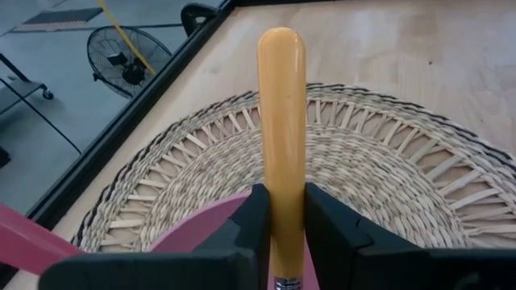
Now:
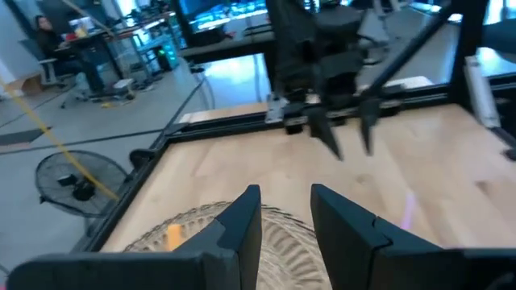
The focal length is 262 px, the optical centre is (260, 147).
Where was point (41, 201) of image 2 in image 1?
[95, 79]
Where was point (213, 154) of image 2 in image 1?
[297, 22]
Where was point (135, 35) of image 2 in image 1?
out of view
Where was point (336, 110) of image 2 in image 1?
out of view
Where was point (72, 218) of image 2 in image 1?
[121, 100]
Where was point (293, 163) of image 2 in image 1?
[438, 45]
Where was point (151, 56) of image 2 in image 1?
out of view
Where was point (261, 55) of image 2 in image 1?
out of view
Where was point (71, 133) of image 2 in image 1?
[124, 16]
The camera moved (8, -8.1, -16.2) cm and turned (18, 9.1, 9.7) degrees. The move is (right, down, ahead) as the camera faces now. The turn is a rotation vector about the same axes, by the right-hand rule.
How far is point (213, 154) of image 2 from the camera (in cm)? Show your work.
In image 1: (297, 22)
Lens distortion: small
Corrected for the turn = (297, 22) rotated by (-18, -9.1, -9.7) degrees = (241, 112)
Shift in y = 112 - 154 = -42 px
Pixels from centre = 112 - 147 = -35 px
Depth = (focal length * move down - pixels from centre * move ahead) / shift = (262 * (-8.1) - (-35) * (-16.2)) / (-42) = (-2122.2 - 567) / (-42) = -2689.2 / (-42) = 64.0 cm
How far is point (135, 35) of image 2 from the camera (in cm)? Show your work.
In image 1: out of view, so can't triangulate
Depth by eye: about 437.0 cm
